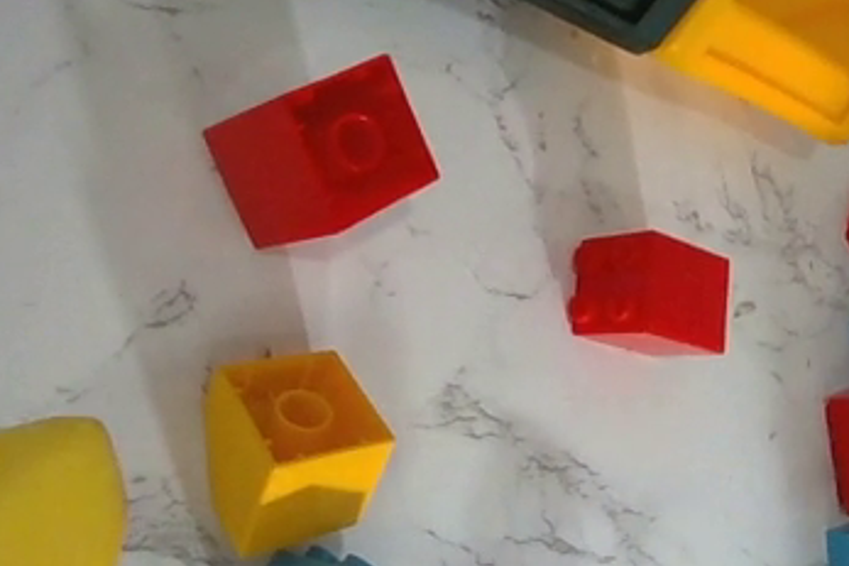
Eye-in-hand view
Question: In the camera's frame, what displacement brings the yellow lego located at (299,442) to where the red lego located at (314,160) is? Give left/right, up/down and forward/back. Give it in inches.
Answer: 0.1 right, 2.4 up, 0.1 back

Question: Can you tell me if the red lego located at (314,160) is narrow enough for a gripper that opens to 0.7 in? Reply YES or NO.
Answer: NO.

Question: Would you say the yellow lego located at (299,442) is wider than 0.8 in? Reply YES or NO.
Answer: YES.

